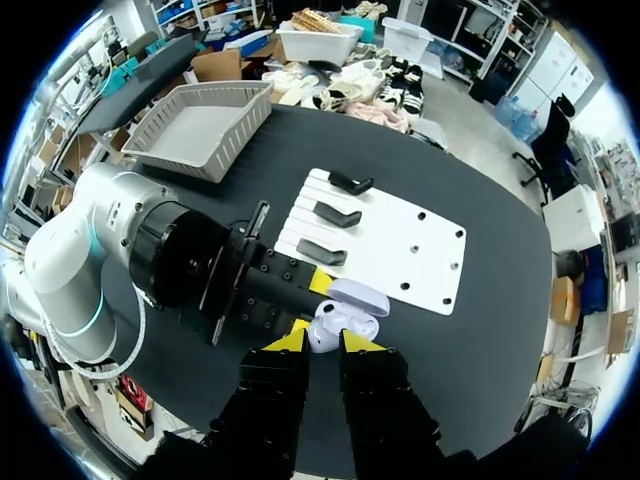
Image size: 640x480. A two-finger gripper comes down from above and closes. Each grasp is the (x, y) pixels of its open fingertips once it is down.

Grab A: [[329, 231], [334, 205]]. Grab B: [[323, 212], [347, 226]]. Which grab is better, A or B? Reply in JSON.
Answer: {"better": "A", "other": "too_narrow"}

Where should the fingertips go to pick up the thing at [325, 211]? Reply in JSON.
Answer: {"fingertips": [[330, 231], [340, 207]]}

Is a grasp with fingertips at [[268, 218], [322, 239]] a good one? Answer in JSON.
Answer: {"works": false, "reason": "misses"}

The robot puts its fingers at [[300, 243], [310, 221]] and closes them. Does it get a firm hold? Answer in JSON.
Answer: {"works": false, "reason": "finger_hits_object"}

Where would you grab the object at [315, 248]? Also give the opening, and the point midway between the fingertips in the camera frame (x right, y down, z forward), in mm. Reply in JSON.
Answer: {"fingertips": [[315, 270], [326, 242]], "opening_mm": 42, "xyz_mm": [-5, 7, 298]}

